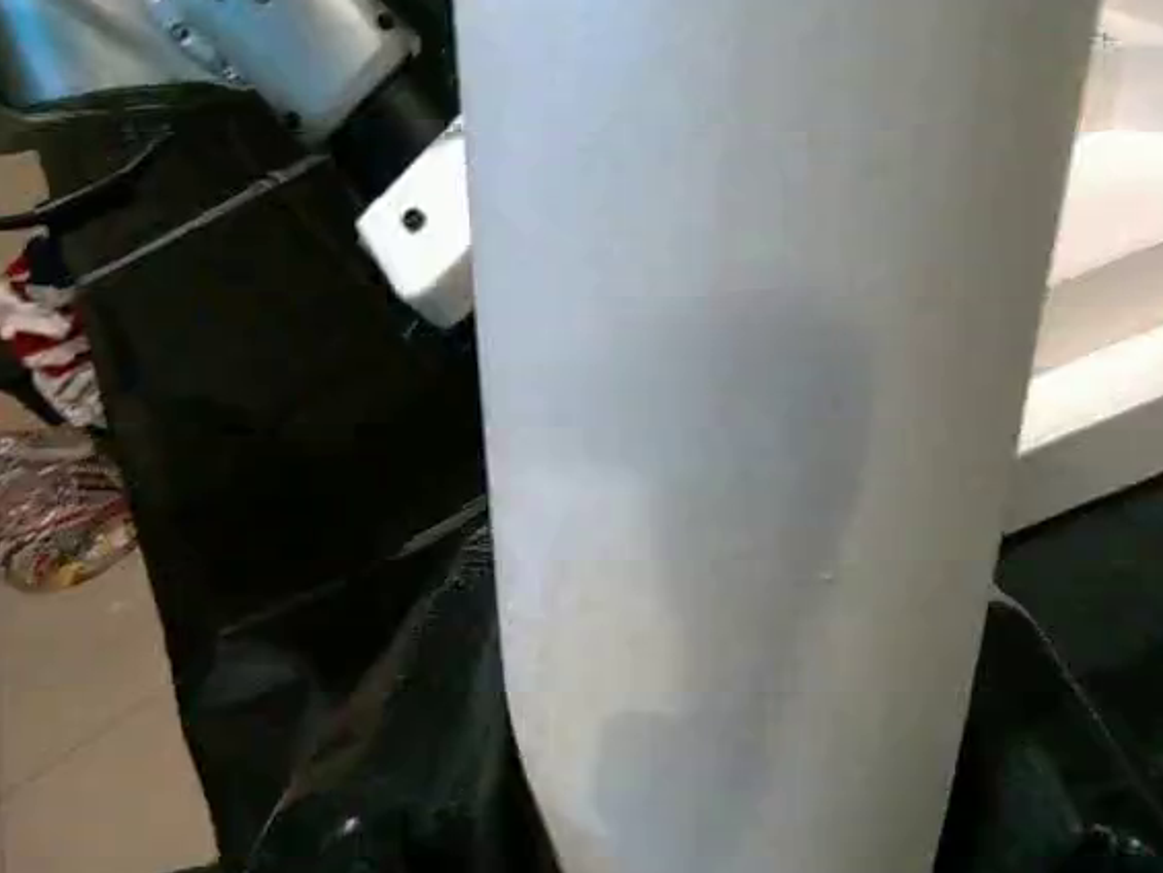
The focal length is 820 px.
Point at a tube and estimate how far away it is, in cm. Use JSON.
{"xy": [766, 474], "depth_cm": 5.4}
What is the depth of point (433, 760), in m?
0.064
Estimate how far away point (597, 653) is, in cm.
6.3
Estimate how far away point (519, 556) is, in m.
0.065
